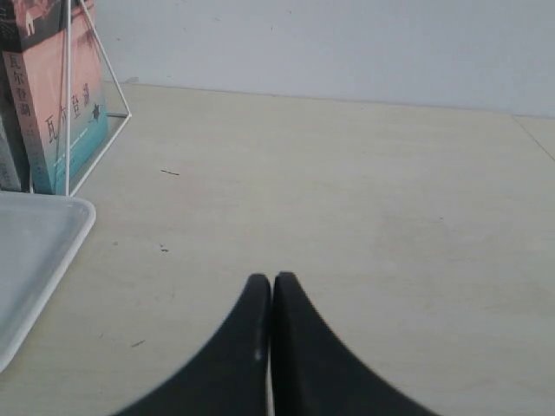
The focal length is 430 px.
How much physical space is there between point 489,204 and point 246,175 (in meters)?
0.269

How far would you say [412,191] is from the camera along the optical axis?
0.481 meters

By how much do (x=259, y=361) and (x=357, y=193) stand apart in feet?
1.329

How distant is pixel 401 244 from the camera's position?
406 mm

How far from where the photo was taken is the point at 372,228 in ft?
1.384

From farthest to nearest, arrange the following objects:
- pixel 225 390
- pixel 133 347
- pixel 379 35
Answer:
pixel 379 35 > pixel 133 347 > pixel 225 390

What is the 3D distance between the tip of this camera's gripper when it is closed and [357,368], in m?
0.049

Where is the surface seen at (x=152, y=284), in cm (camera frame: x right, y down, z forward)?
(-9.9, 7.6, 34.4)

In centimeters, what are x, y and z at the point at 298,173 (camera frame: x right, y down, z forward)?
(2.6, -1.8, 49.3)

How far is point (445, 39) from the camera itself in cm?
61.9

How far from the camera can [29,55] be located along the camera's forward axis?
0.346 meters

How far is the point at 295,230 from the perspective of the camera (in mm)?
411

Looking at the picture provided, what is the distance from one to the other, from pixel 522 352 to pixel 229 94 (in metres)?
0.507

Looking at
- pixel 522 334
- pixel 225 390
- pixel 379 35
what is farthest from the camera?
pixel 379 35

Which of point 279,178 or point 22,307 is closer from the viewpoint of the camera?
point 22,307

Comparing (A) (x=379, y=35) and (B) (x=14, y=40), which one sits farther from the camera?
(A) (x=379, y=35)

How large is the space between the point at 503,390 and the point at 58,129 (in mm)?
419

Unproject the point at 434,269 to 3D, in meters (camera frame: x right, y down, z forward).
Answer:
(0.140, 0.071, 0.382)

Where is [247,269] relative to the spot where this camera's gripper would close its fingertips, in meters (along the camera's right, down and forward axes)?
(-0.024, 0.036, 0.245)

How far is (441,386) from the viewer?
0.291 metres

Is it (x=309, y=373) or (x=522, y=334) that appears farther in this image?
(x=522, y=334)

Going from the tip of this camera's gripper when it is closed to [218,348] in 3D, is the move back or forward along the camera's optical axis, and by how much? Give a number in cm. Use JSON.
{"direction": "back", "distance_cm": 4.2}

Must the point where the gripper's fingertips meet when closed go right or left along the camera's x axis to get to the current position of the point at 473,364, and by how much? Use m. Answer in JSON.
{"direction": "right", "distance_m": 0.141}

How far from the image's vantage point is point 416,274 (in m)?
0.375

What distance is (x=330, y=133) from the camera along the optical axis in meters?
0.580

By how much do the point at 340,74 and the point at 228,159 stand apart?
9.96 inches

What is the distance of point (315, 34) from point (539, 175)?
34.9cm
